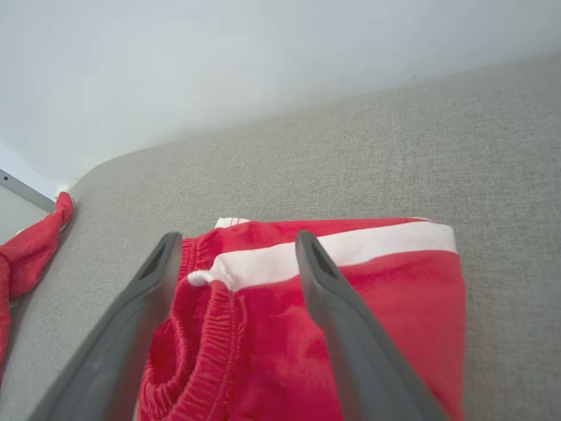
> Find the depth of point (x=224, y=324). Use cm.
It's roughly 13.2cm from the lens.
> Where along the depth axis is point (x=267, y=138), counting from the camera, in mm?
The camera is 244mm from point (x=267, y=138).
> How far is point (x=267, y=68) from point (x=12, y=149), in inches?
I get 27.5in.
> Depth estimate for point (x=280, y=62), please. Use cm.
The depth is 37.1cm.
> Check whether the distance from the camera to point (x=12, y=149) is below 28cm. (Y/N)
N
